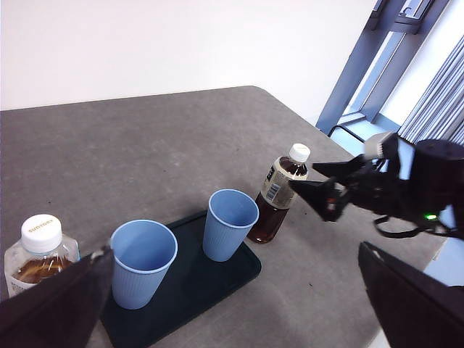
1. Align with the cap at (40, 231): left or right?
left
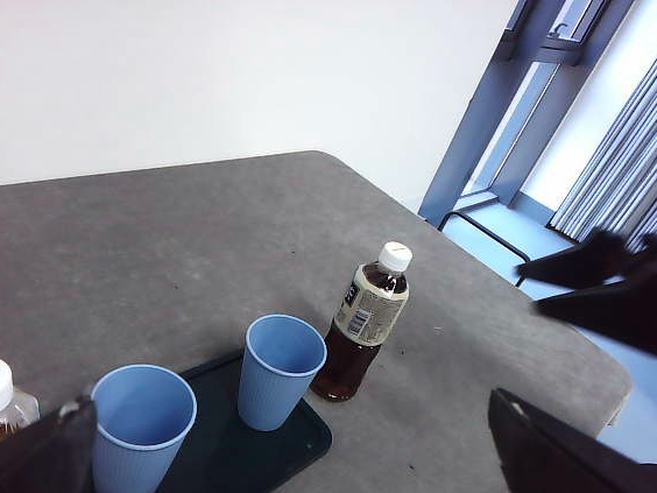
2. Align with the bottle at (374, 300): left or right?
right
